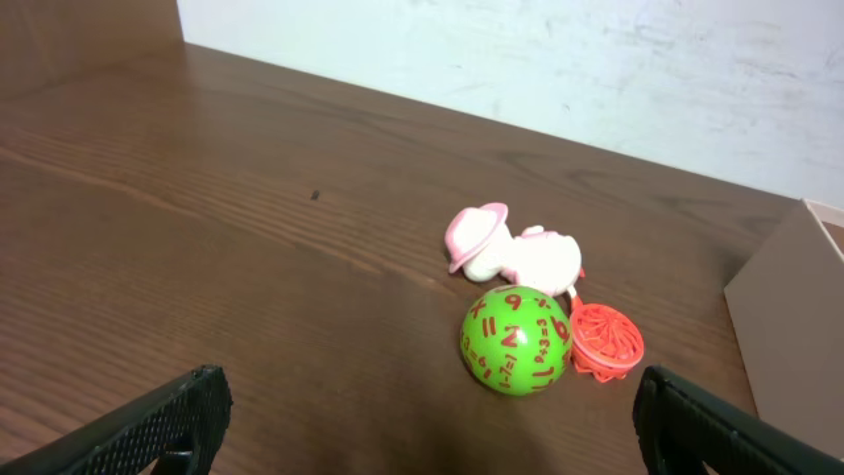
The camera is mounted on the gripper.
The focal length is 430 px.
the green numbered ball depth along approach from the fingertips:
119 mm
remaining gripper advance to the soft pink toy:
212 mm
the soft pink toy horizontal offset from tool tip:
right 84 mm
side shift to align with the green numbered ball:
right 52 mm
